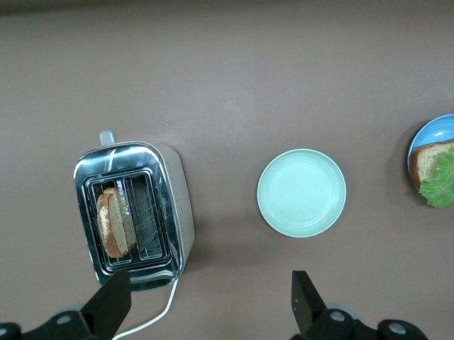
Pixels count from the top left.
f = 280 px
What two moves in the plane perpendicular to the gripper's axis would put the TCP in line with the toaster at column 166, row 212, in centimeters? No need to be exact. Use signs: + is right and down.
-9, 3
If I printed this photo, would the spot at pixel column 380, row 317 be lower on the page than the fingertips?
yes
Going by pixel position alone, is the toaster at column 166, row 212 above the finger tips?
yes
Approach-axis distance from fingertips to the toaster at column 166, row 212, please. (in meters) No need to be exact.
0.28
